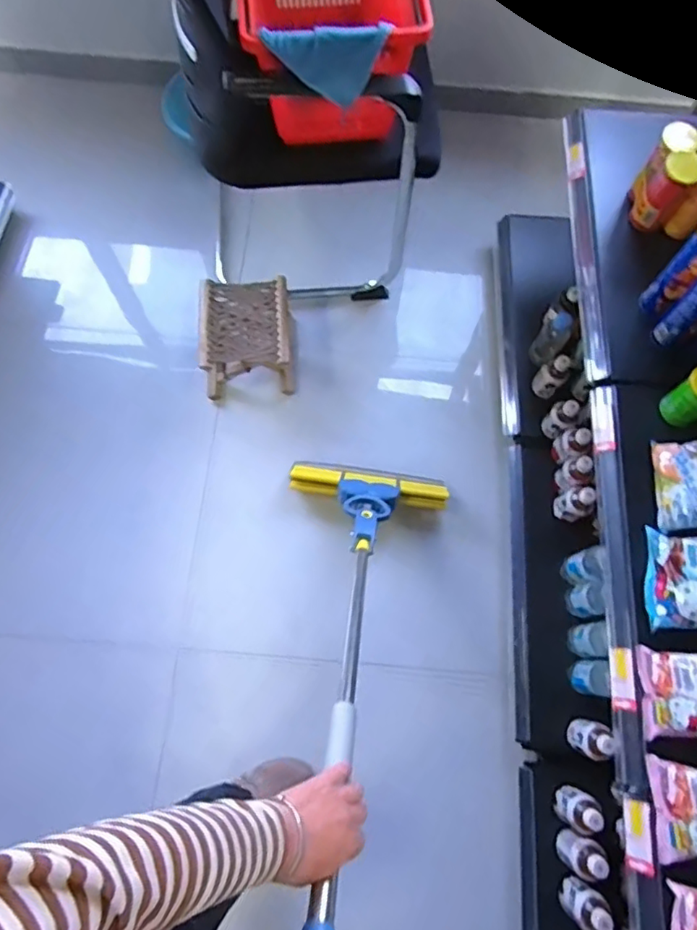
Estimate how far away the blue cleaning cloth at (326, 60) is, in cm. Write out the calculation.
Edge pixels: (258, 36), (392, 31)
Physical span ≈ 22.1 cm
Span in the image = √((392 - 258)² + (36 - 31)²) = 134 px
Focal length ≈ 580 px
Distance = focal length × physical span / span in the image = 580 × 22.1 / 134 = 95.7 cm
